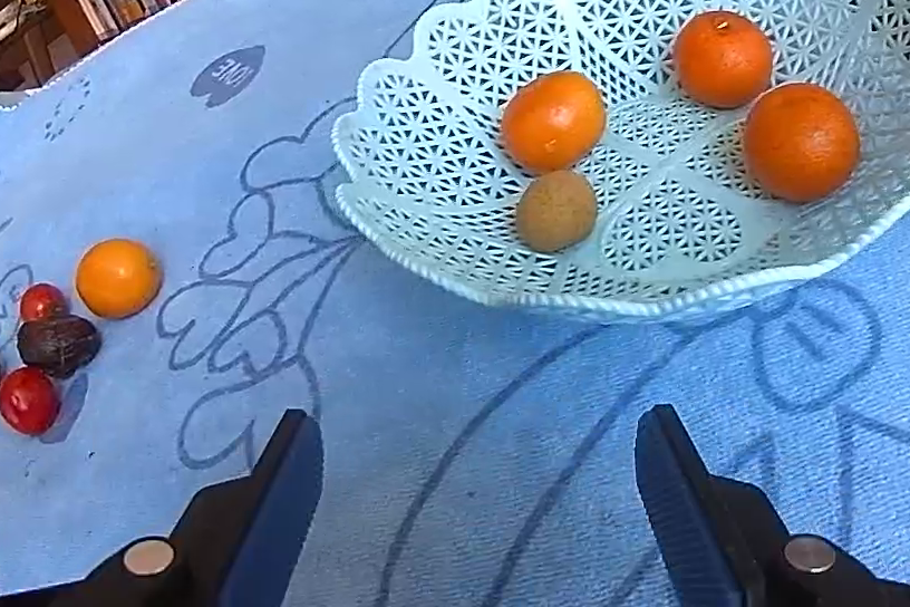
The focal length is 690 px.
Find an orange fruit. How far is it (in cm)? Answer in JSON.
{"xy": [804, 146], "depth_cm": 18.9}
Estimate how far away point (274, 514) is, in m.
0.091
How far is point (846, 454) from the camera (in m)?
0.145
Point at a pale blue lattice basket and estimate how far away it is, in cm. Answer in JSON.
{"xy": [686, 237], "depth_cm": 21.6}
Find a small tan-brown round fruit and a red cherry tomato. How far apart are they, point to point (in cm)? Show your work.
Small tan-brown round fruit: at (555, 211), depth ~ 21.9 cm
Red cherry tomato: at (29, 397), depth ~ 24.1 cm
Gap in the image plane ~ 22.9 cm
Depth gap = 24.1 - 21.9 = 2.2 cm
Straight-line distance = sqrt(gap in the image plane**2 + depth gap**2) = sqrt(22.9**2 + 2.2**2) = 23.0 cm
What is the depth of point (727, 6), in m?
0.267
